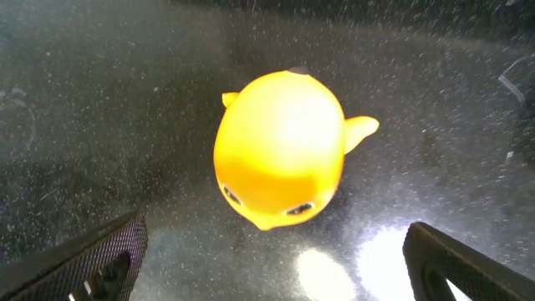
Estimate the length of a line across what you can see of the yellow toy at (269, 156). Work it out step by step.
Real span ≈ 6.5 cm
Edges: (234, 207), (320, 83)
Span in the image = √((320 − 234)² + (207 − 83)²) = 151 px
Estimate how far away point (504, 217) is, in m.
0.204
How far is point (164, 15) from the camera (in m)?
0.267
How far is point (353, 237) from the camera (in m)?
0.222
